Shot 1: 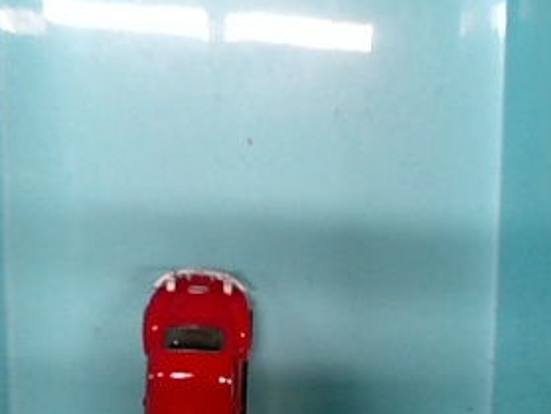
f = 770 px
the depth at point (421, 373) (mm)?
The camera is 348 mm from point (421, 373).
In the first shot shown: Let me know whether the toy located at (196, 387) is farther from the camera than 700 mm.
no
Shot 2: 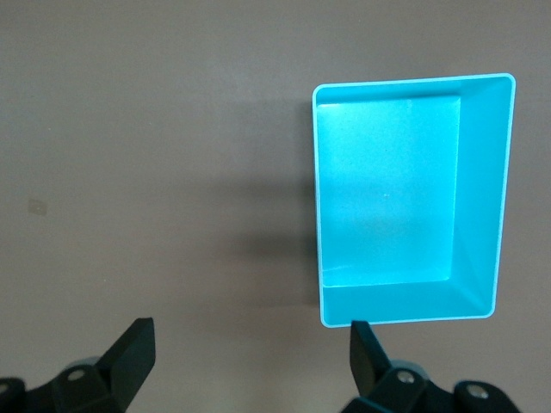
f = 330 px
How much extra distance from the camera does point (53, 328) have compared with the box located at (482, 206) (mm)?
That's about 107 mm.
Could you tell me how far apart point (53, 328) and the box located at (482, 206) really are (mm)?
About 707 mm.
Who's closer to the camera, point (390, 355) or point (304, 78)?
It looks like point (304, 78) is nearer.
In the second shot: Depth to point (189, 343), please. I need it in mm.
572 mm, roughly.
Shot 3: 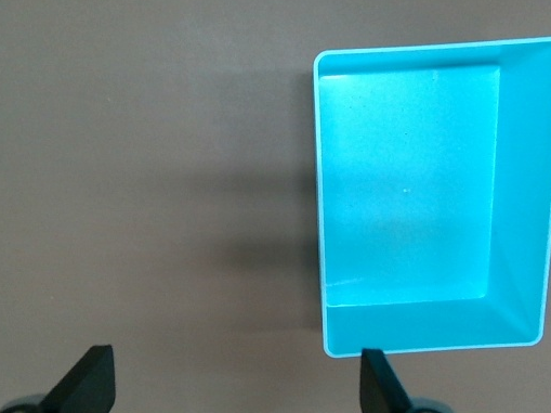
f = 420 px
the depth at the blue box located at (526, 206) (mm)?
Roughly 463 mm.
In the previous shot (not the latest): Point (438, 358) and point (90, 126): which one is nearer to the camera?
Looks like point (90, 126).
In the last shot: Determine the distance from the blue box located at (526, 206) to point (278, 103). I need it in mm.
Around 301 mm, point to point.
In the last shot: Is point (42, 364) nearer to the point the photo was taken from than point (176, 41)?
no
